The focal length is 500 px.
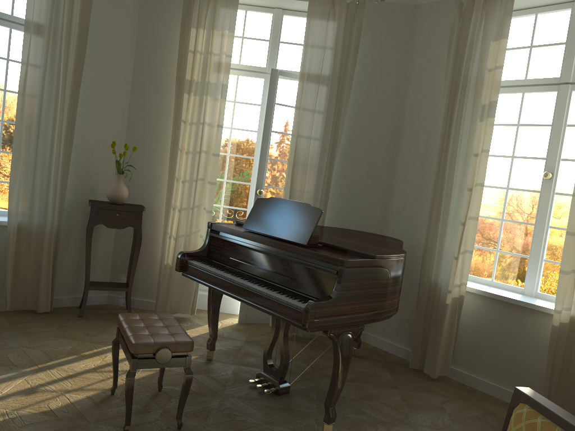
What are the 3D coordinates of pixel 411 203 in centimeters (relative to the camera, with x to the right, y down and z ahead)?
(123, -12, 493)

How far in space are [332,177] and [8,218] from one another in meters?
3.08

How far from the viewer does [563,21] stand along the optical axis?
427 centimetres

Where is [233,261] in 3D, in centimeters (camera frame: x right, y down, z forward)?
(-41, 35, 377)

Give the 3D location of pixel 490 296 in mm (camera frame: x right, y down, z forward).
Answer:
(1731, 687, 4247)

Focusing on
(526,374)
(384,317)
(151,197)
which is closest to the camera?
(384,317)

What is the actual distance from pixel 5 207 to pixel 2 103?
100cm

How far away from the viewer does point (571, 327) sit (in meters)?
3.76

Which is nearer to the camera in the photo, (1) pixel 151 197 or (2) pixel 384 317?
(2) pixel 384 317

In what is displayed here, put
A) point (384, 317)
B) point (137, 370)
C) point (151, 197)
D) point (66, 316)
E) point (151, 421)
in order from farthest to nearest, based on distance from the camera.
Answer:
point (151, 197) → point (66, 316) → point (137, 370) → point (384, 317) → point (151, 421)

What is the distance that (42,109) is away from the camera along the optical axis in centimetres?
451

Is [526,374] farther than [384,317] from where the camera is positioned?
Yes

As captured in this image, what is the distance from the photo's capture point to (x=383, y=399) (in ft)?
12.6

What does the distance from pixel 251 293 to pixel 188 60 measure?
279cm

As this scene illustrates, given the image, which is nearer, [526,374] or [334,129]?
[526,374]

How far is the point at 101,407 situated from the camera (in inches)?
124

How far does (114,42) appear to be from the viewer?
16.5 feet

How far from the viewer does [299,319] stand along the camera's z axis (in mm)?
2928

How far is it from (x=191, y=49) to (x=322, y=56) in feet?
4.27

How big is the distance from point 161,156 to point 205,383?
8.27 ft

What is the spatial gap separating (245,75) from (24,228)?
2.71 metres

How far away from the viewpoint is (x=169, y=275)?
5086 millimetres

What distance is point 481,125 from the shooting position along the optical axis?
4178 mm
